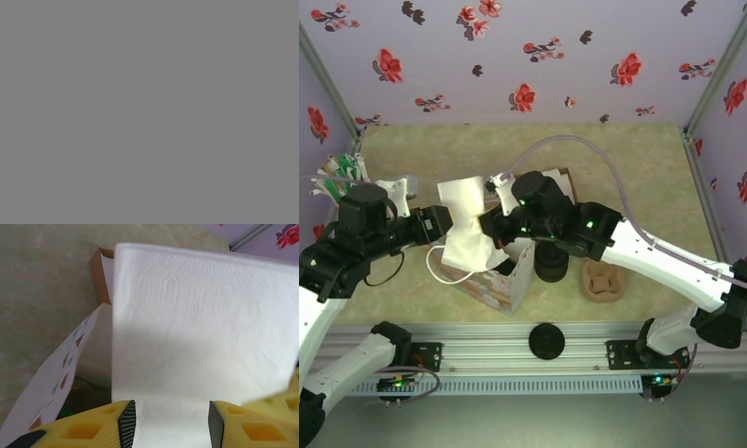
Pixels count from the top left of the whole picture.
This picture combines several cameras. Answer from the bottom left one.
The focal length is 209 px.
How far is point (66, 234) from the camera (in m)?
0.436
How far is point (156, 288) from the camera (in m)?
0.104
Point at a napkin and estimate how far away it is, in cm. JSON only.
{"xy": [211, 338], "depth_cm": 11.2}
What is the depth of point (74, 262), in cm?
42.8
